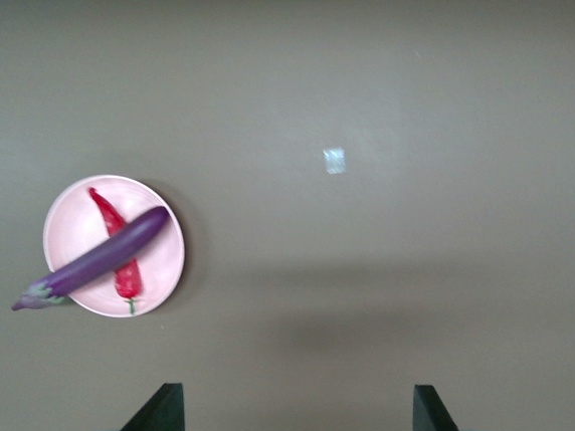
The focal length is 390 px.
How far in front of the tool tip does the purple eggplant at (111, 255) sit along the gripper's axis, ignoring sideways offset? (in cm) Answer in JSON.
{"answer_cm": 35.0}
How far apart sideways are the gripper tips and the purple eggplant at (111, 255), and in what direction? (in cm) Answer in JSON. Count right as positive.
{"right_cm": -27.3}
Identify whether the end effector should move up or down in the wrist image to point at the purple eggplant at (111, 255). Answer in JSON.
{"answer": "up"}
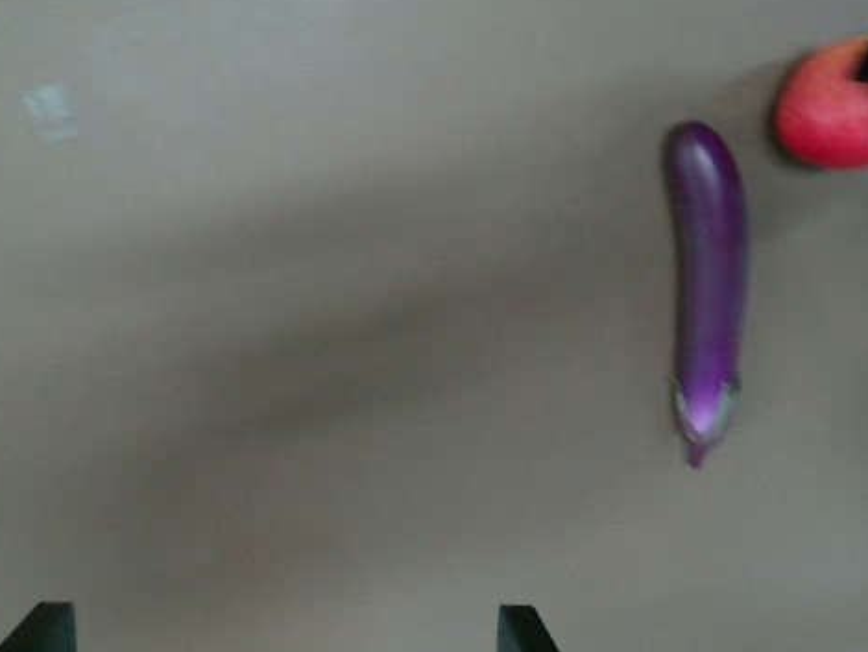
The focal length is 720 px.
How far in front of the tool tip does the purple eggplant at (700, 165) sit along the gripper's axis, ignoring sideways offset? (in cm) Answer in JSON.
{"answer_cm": 29.5}
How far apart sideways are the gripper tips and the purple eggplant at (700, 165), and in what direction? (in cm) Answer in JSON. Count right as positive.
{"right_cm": 23.9}
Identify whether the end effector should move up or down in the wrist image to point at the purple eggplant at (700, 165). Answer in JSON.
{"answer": "up"}
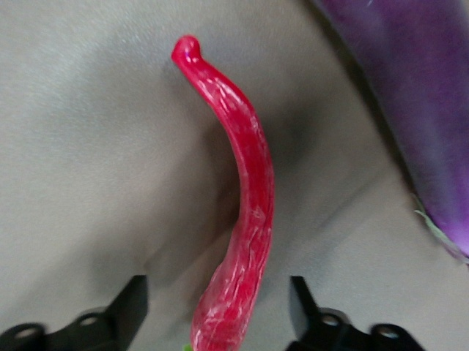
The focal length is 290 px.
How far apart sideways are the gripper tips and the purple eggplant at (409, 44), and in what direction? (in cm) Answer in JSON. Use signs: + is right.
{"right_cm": 7.7}
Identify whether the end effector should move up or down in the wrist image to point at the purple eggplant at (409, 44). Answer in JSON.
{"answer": "up"}
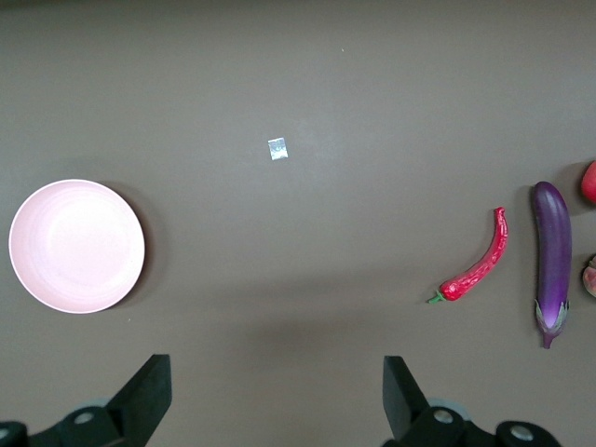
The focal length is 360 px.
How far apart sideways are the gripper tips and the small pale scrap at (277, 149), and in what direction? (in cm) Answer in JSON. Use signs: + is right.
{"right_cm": -2.5}
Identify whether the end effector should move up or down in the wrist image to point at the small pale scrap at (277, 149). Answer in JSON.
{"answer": "up"}
